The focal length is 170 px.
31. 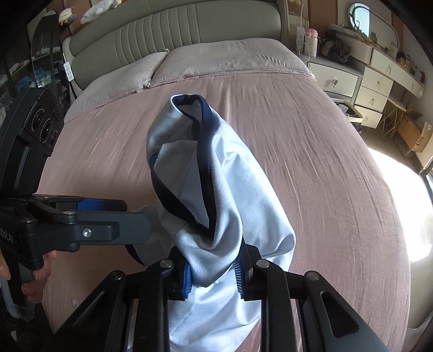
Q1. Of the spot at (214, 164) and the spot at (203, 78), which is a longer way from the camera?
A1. spot at (203, 78)

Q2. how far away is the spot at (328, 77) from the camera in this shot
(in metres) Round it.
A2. 0.62

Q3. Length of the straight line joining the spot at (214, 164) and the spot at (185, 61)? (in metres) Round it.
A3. 0.69

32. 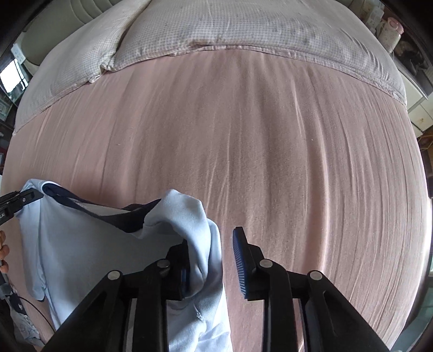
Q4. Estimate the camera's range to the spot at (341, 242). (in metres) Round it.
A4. 0.12

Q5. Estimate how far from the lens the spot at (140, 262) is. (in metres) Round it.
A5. 0.13

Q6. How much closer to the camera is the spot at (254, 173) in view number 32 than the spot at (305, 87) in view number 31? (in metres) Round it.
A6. 0.25

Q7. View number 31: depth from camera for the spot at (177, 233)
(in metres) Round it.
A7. 0.10

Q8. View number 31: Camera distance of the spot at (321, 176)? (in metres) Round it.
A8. 0.22

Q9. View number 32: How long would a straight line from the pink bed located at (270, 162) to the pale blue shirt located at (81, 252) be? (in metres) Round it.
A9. 0.22

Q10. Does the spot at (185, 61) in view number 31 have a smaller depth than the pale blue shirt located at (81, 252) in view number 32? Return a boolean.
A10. False

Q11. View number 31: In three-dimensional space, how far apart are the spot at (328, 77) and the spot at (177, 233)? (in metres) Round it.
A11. 1.04

